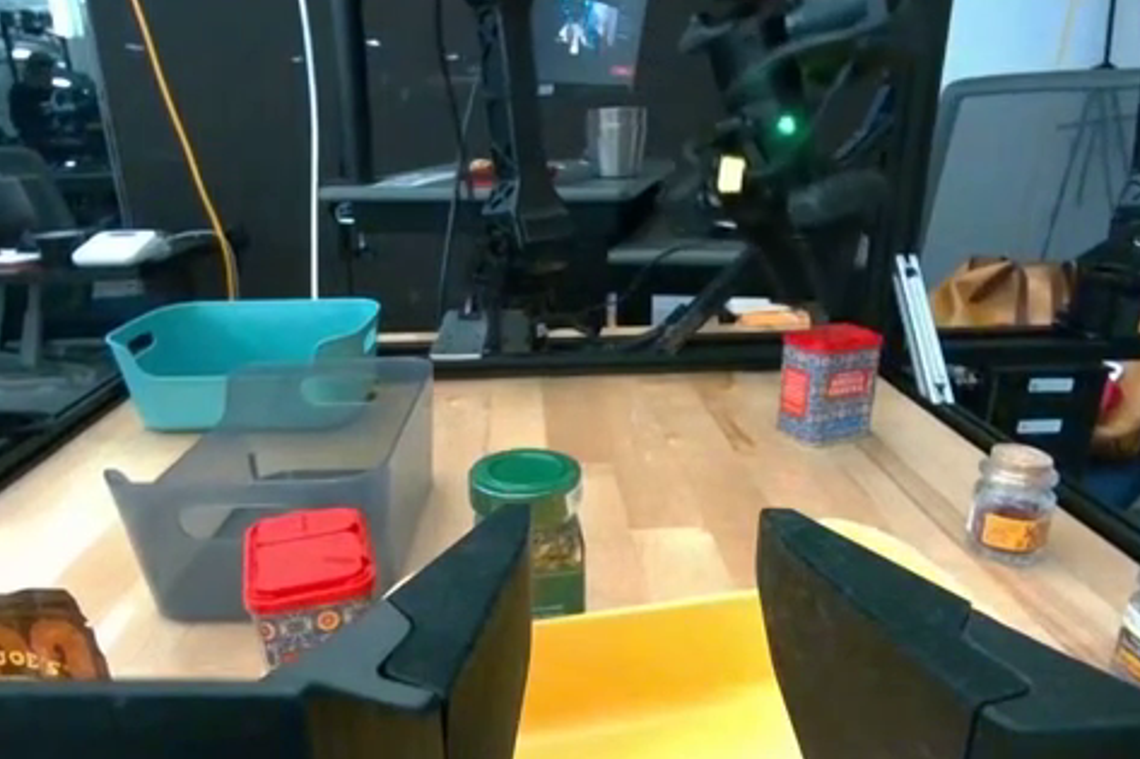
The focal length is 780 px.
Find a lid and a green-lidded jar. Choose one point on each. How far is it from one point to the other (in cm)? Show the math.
Lid: pixel (312, 567), depth ≈ 30.3 cm
Green-lidded jar: pixel (526, 475), depth ≈ 32.0 cm
Difference in the image plane ≈ 9.0 cm
Depth difference = 32.0 − 30.3 = 1.7 cm
Straight-line distance = √(difference in the image plane² + depth difference²) = √(9.0² + 1.7²) = 9.2 cm
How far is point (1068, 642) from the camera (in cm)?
37.8
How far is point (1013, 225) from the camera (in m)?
1.693
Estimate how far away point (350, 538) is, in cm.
32.2
